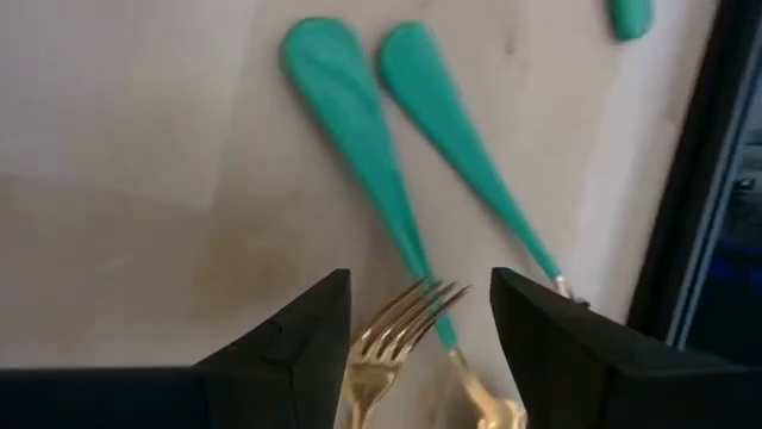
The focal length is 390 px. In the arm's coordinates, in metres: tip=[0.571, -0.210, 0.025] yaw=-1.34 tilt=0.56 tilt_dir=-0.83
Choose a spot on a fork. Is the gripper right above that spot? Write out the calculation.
Fork: pixel (403, 322)
Where the gripper would land: (384, 267)
Gap right in the image: about 0.006 m
Gap up in the image: about -0.019 m
Image right, in the arm's axes = (cos(yaw), sin(yaw)) = (cos(-1.34), sin(-1.34)) = (0.229, -0.973)
Image up, in the arm's axes = (-sin(yaw), cos(yaw)) = (0.973, 0.229)
Move = gap right * image right + gap up * image up = 0.006 * (0.229, -0.973) + (-0.019) * (0.973, 0.229) = (-0.017, -0.010) m
Target = tip + move = (0.571, -0.210) + (-0.017, -0.010) = (0.554, -0.220) m
Distance to move = sqrt((-0.017)^2 + (-0.010)^2) = 0.01972 m
Lined up (within 0.02 m)? 0.01972 < 0.02, so yes
